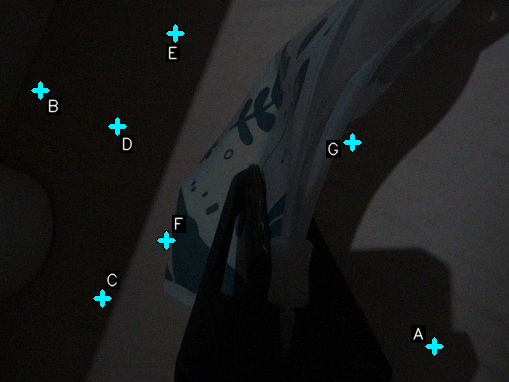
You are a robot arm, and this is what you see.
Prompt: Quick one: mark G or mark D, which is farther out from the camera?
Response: Mark D

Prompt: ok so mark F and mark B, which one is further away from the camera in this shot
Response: Mark B

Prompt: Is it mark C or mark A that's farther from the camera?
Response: Mark C

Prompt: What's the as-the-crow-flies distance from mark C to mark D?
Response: 11.3 centimeters

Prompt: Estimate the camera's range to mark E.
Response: 25.6 centimeters

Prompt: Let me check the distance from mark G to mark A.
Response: 10.8 centimeters

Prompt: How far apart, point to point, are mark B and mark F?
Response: 15.8 centimeters

